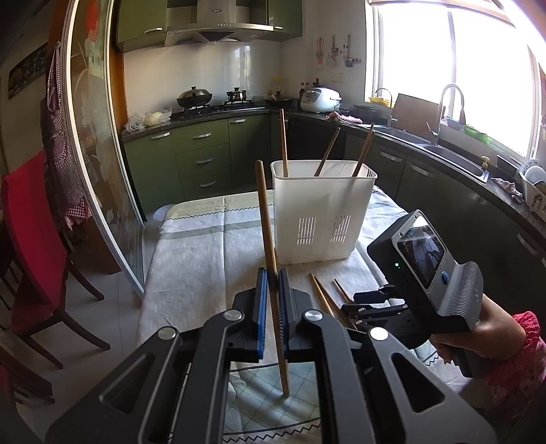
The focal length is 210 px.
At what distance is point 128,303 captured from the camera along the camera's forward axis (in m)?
1.009

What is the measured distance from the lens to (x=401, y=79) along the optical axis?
111.9 centimetres

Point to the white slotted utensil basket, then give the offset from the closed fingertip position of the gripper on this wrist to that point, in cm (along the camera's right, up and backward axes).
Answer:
[321, 212], offset (6.9, 5.1, -15.5)

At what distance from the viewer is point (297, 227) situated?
0.988 feet

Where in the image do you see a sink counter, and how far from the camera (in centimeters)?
[444,147], 91.2 centimeters

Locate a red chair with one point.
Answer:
(31,239)

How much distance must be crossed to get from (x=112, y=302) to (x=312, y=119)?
1791mm

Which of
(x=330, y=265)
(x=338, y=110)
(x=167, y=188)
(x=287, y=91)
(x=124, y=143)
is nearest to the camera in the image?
(x=330, y=265)

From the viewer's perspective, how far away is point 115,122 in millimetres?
1119

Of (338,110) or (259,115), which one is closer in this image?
(338,110)

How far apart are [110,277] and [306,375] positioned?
1.544 m

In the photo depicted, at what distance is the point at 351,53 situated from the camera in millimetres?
1269

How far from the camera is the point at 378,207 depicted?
0.493m

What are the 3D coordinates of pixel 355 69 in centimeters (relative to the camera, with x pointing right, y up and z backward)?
(71.5, 131.6, -132.3)

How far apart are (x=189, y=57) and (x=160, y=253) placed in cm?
213.1

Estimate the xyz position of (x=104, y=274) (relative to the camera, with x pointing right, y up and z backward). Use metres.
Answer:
(-1.238, -0.375, -1.163)

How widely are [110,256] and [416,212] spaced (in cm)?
156.0

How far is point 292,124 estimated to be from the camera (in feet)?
4.886

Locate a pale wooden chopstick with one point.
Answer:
(264, 212)

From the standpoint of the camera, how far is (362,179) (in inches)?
10.12

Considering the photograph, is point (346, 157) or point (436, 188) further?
point (346, 157)
